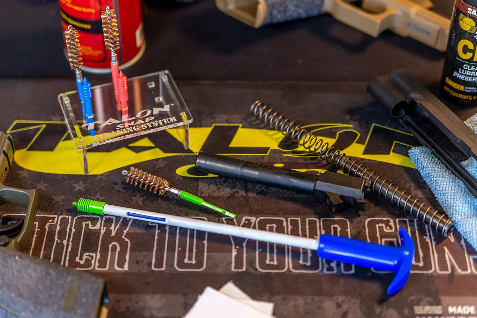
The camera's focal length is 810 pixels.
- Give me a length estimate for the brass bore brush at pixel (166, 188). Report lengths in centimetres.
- roughly 7.9 centimetres
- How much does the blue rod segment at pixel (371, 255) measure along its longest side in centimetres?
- roughly 5.6 centimetres
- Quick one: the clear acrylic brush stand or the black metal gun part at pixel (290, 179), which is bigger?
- the black metal gun part
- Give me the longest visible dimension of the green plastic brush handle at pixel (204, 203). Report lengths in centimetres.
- roughly 3.8 centimetres
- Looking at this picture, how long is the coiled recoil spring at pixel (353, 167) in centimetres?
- roughly 15.4 centimetres
